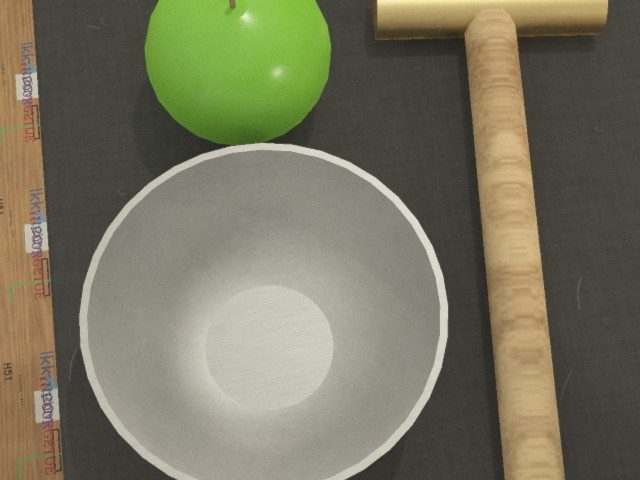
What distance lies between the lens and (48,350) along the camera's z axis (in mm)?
1270

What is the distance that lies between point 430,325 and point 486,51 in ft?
0.474

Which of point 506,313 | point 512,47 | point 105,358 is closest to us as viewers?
point 105,358

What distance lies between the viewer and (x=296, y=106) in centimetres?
46.2

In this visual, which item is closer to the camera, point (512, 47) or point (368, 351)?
point (368, 351)

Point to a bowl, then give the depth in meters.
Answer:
[263, 317], 0.474 meters

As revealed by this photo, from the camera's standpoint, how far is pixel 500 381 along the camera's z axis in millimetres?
451

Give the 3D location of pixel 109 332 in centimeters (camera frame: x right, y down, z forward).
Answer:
(-8.6, 3.8, 43.5)

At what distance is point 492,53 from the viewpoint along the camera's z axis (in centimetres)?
49.6

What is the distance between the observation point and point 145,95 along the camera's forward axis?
0.515 m

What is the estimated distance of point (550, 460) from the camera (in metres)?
0.433

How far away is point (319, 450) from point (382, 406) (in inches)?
1.25

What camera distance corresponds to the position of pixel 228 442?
0.446 metres

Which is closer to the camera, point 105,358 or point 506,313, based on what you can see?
point 105,358

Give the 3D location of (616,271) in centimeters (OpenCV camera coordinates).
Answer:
(13.6, 1.4, 48.7)

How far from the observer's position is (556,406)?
1.465 ft

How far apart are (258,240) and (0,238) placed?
91.8 centimetres

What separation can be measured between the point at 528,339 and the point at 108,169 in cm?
21.0
